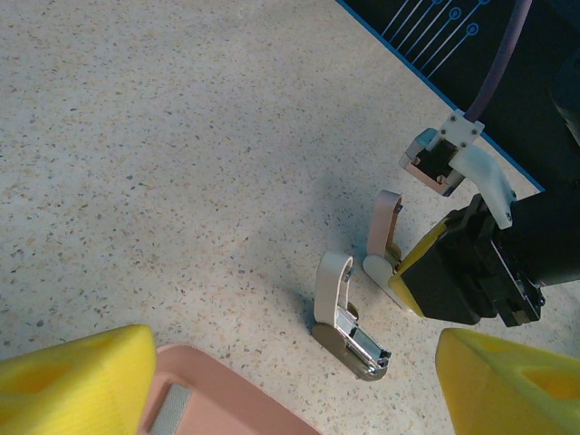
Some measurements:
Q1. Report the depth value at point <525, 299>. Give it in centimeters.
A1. 20

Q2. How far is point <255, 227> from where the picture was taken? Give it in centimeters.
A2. 28

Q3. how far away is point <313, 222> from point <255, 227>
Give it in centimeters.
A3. 6

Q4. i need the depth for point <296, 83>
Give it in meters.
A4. 0.41

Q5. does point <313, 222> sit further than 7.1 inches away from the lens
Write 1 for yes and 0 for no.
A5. 1

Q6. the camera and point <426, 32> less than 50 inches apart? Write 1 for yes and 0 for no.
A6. 1

